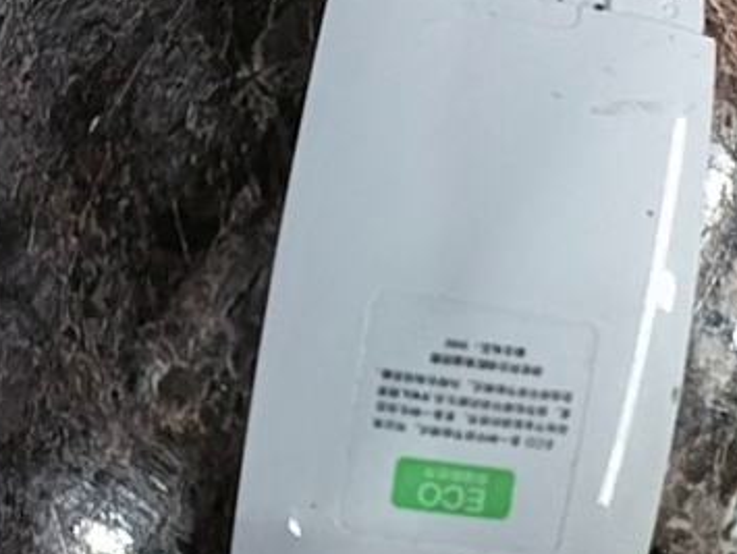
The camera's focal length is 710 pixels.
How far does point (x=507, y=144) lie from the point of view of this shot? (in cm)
8.8 cm
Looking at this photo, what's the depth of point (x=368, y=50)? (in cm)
9.0 cm
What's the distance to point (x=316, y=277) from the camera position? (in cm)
8.8 cm
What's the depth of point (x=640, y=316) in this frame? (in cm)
8.8 cm
